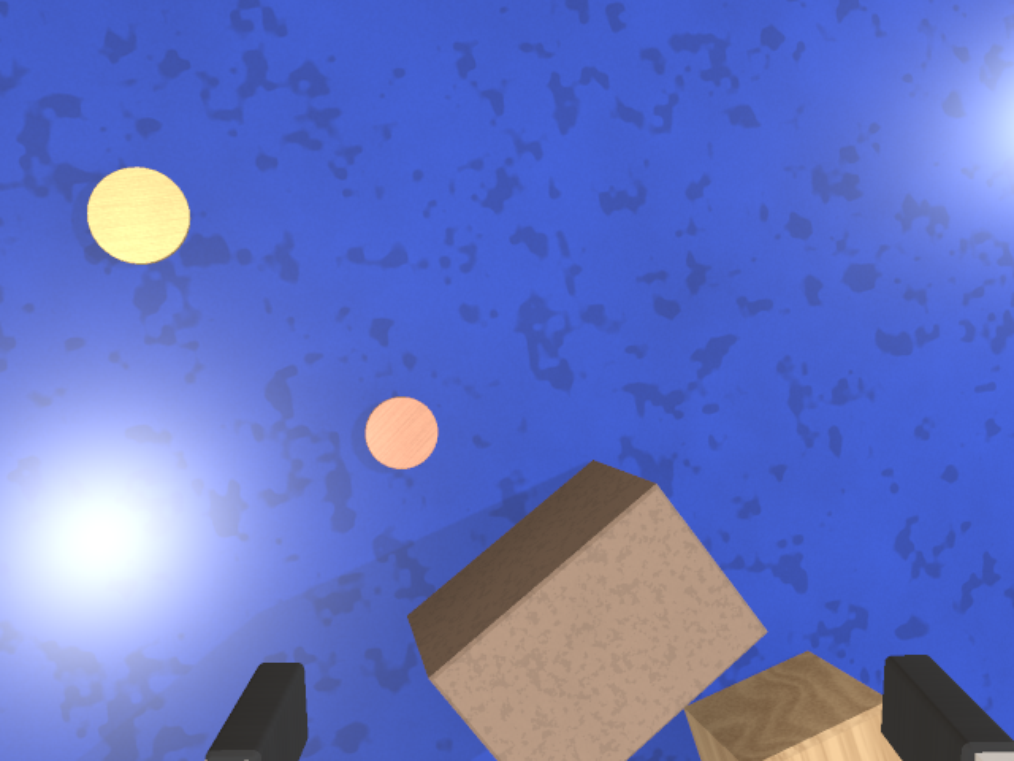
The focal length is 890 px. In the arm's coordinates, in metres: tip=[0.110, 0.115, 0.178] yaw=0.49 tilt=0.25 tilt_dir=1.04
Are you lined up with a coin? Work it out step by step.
Coin: pixel (401, 433)
Going straight down, the gripper lands at: (461, 533)
Gap right in the picture ≈ -0.015 m
Gap up in the picture ≈ 0.026 m
Picture right, in the arm's axes = (cos(yaw), sin(yaw)) = (cos(0.49), sin(0.49)) = (0.882, 0.471)
Picture up, in the arm's axes = (-sin(yaw), cos(yaw)) = (-0.471, 0.882)
Move = gap right × picture right + gap up × picture up = -0.015 × (0.882, 0.471) + 0.026 × (-0.471, 0.882) = (-0.025, 0.016) m
Target = tip + move = (0.110, 0.115) + (-0.025, 0.016) = (0.085, 0.131) m
Distance to move = √((-0.025)² + 0.016²) = 0.030 m
Lined up (within 0.02 m)? 0.030 ≥ 0.02, so no
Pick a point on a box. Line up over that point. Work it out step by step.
Box: pixel (583, 625)
Going straight down, the gripper lands at: (461, 533)
Gap right in the picture ≈ 0.019 m
Gap up in the picture ≈ -0.013 m
Picture right, in the arm's axes = (cos(yaw), sin(yaw)) = (cos(0.49), sin(0.49)) = (0.882, 0.471)
Picture up, in the arm's axes = (-sin(yaw), cos(yaw)) = (-0.471, 0.882)
Move = gap right × picture right + gap up × picture up = 0.019 × (0.882, 0.471) + (-0.013) × (-0.471, 0.882) = (0.023, -0.003) m
Target = tip + move = (0.110, 0.115) + (0.023, -0.003) = (0.133, 0.112) m
Distance to move = √(0.023² + (-0.003)²) = 0.023 m
Already lined up (within 0.02 m)? 0.023 ≥ 0.02, so no
